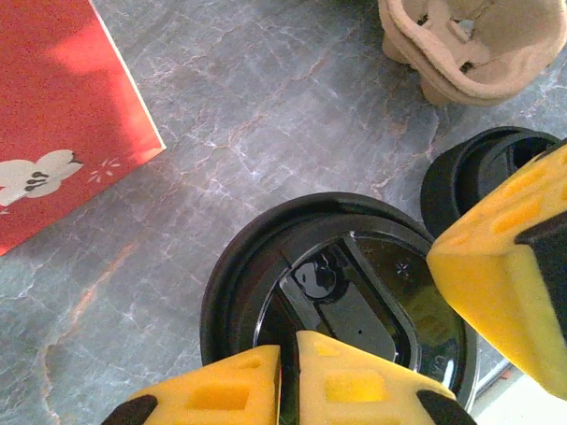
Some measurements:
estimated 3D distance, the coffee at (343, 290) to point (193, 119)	6.5 inches.
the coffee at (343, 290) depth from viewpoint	4.3 inches.
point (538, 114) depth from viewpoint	10.9 inches.
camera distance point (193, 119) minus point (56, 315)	1.2 inches.
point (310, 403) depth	2.4 inches.
